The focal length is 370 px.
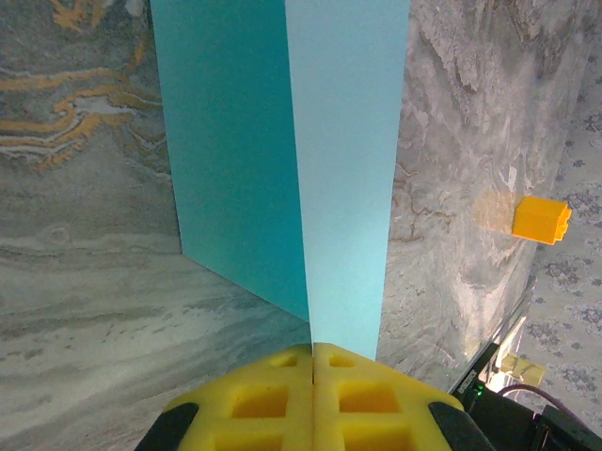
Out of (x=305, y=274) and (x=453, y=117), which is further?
(x=453, y=117)

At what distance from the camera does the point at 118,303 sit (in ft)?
0.29

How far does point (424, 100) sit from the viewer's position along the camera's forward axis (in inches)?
6.81

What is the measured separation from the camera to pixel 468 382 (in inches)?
15.45

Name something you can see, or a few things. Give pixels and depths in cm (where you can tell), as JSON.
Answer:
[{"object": "small orange block", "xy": [541, 220], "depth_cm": 35.6}, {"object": "paper", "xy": [343, 170]}]

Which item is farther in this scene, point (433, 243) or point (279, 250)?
point (433, 243)

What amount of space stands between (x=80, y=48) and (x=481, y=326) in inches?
16.58

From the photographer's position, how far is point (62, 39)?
67mm

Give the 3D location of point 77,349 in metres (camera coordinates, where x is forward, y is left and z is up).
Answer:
(0.084, 0.052, -0.028)

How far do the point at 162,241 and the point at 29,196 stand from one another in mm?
30

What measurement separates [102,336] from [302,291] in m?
0.05

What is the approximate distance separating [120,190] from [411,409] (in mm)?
73

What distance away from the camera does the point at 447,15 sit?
0.17 m

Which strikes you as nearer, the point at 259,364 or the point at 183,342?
the point at 259,364

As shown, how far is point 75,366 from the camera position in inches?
3.32

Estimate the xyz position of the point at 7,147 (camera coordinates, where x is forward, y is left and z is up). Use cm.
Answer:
(6.5, 5.3, 1.4)

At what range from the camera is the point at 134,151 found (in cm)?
8.1

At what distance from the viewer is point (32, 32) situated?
64 mm
